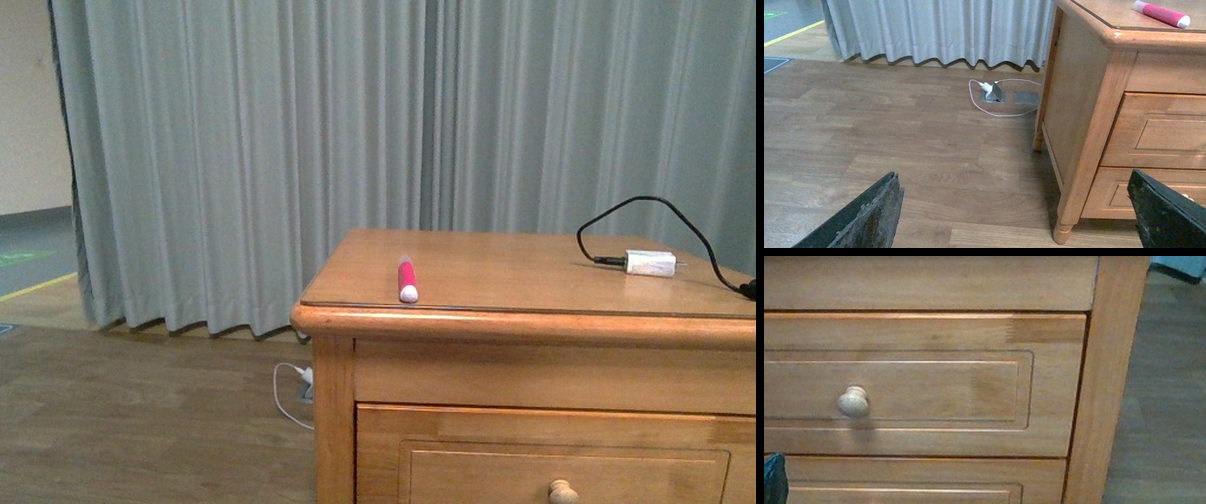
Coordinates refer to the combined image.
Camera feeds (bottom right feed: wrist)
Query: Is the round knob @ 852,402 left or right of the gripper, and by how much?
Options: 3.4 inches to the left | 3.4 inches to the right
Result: 3.4 inches to the left
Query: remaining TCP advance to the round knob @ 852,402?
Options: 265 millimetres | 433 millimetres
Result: 265 millimetres
